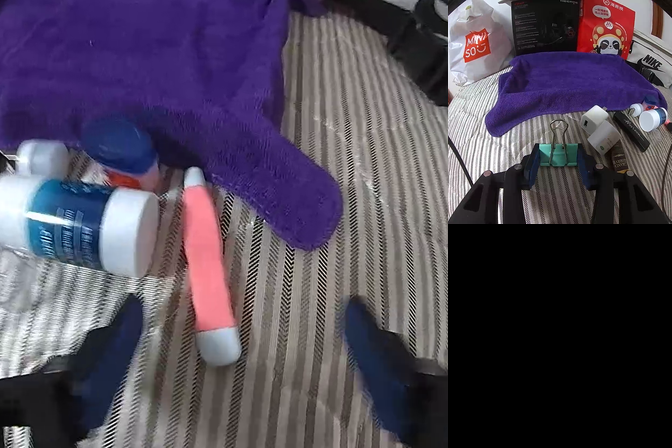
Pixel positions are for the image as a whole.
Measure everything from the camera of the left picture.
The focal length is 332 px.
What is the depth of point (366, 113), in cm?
20.5
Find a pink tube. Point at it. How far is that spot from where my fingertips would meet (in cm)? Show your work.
Where the fingertips would meet: pixel (246, 304), depth: about 12.9 cm
Pink tube: pixel (204, 255), depth: about 13.4 cm
Ahead = object depth - fingertip depth = 13.4 - 12.9 = 0.5 cm
Right of the fingertips: about -1.7 cm
Down from the fingertips: about -1.9 cm
Distance = sqrt(ahead^2 + right^2 + down^2) = sqrt(0.5^2 + (-1.7)^2 + (-1.9)^2) = 2.6 cm
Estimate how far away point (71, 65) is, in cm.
19.3
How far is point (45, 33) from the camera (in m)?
0.213
